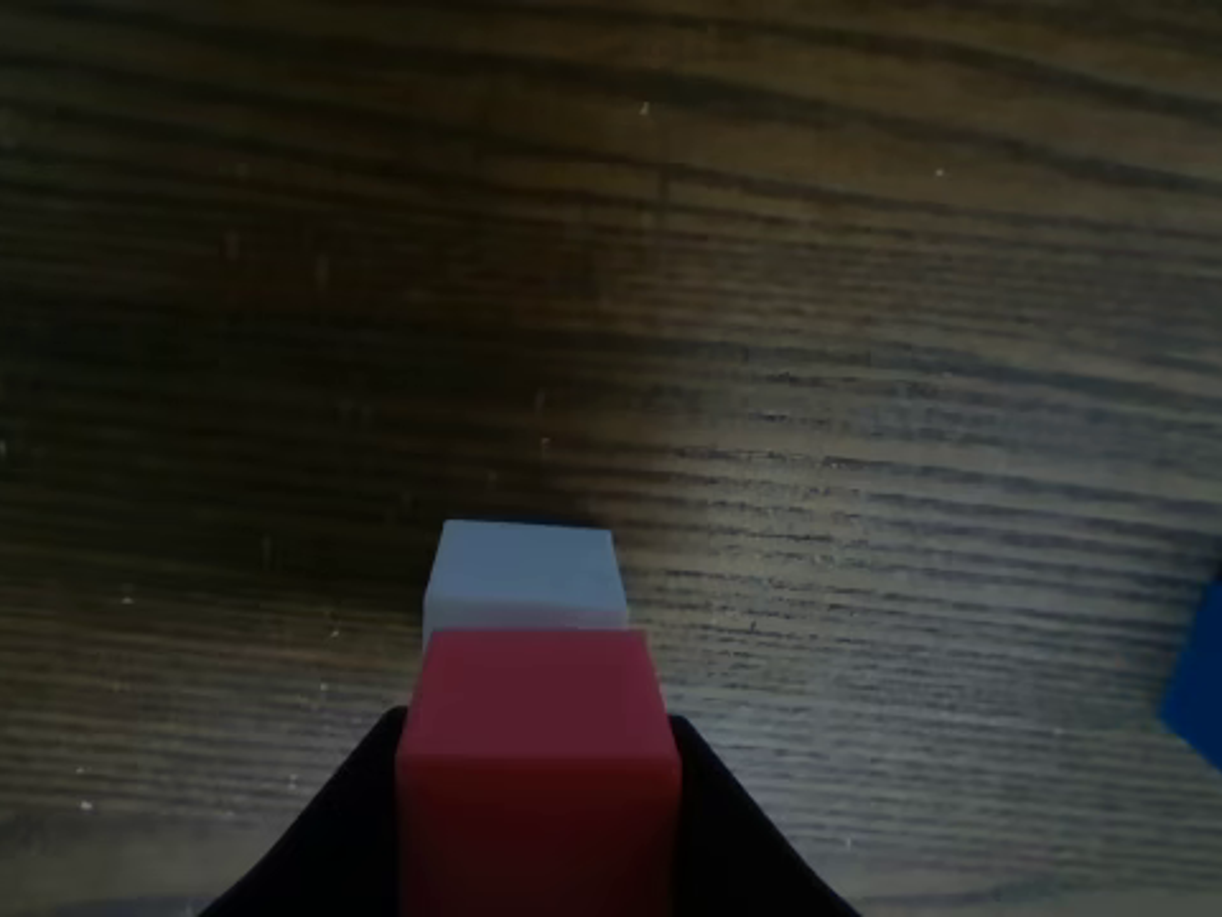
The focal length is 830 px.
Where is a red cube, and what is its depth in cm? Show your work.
Location: (535, 750)
Endpoints: (398, 773), (681, 773)
Size in pixels = 681 - 398 = 283 px
Real size ≈ 2.7 cm
Depth = focal length × real size / size in pixels = 830 × 2.7 / 283 = 7.9 cm
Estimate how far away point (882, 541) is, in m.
0.13
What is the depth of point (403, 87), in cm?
11.1
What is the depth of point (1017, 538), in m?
0.13
